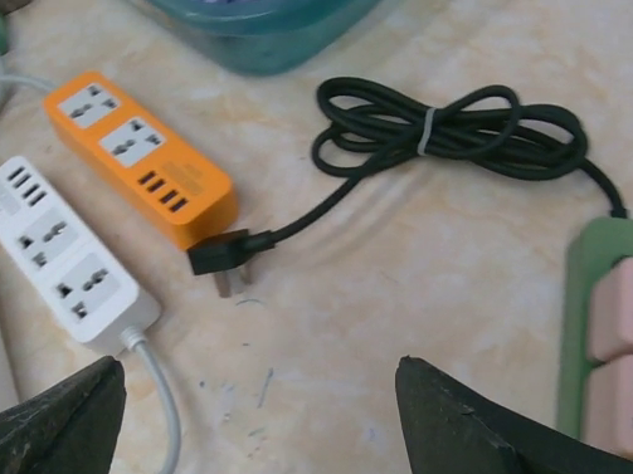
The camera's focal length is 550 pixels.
Question: Which direction, left or right, should a viewer glance to move from the black plug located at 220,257 over to the green socket strip located at 613,239 in this picture?
Answer: right

Question: An instruction says 'move ___ from the black plug to reach the green socket strip located at 613,239' in the camera's view. Which word would make it wrong, right or left?
Answer: left

Question: Suppose two grippers wait at opposite side edges of the image. Which one, right or left, has the shorter reach to the orange power strip located at 165,176?
Answer: left

